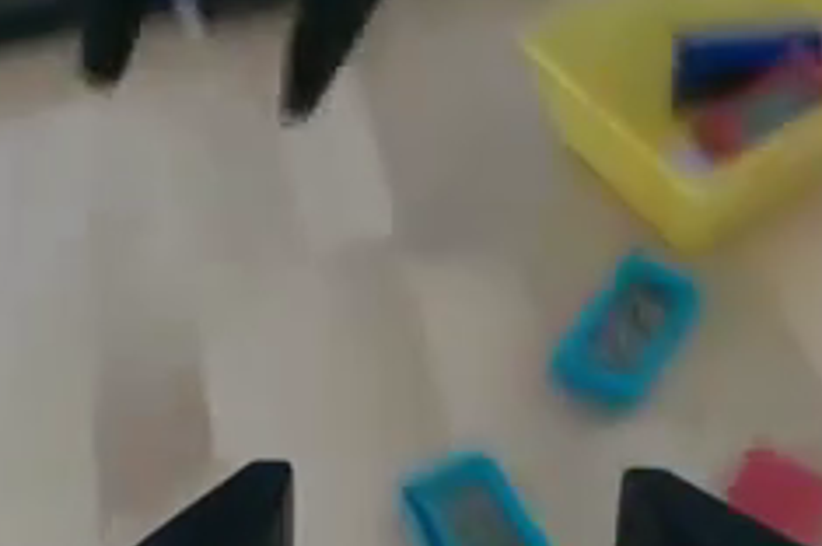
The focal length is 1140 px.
[request] With the photo rotated by one half turn, is the blue block at pixel column 610, row 386 to the left or right of the red block at pixel column 781, row 481?
[reply] Right.
[request] If this photo were printed on thin paper and viewed from the back against a light, which side would the blue block at pixel column 610, row 386 be on, right or left?
[reply] Left.
[request] Suppose the arm on whichever side of the frame is closer handles the red block at pixel column 781, row 481. Is that the right-side arm?
[reply] Yes.
